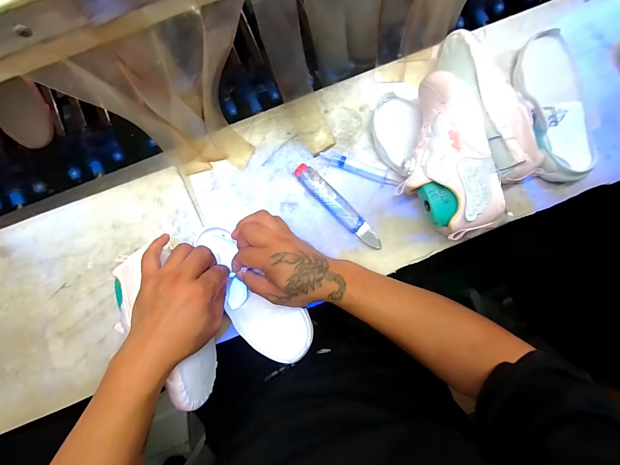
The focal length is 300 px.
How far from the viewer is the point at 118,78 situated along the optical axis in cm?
32.3

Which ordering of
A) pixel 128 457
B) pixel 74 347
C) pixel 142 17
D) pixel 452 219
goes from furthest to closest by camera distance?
1. pixel 74 347
2. pixel 452 219
3. pixel 128 457
4. pixel 142 17

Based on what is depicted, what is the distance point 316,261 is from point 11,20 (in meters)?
0.34

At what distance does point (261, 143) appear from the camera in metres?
0.46

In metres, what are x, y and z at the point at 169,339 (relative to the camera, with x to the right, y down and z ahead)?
(-0.143, 0.109, 0.307)

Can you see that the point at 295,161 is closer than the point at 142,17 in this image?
No

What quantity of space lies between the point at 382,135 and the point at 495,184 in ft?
0.53

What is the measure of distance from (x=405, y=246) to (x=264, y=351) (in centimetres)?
24.6

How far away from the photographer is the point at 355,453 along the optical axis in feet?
0.94

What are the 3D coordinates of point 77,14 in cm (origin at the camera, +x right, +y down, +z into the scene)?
(-18.5, -17.3, 24.0)

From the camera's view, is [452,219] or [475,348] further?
[452,219]

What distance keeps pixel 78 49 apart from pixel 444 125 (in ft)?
1.26

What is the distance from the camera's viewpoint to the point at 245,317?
40.9 centimetres

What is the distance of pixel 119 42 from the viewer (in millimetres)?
280

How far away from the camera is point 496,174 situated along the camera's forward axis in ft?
1.16

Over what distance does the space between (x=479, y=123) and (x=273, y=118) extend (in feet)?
0.92

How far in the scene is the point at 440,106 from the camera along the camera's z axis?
1.220ft

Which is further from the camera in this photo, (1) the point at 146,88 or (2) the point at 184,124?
(2) the point at 184,124

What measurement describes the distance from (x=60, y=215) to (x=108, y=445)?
1.103 ft

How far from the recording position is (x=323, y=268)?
0.37 meters

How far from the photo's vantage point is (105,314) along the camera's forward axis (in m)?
0.43

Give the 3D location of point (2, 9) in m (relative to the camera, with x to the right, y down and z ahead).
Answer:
(-0.223, -0.162, 0.219)

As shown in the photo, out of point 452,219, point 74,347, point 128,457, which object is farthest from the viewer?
point 74,347
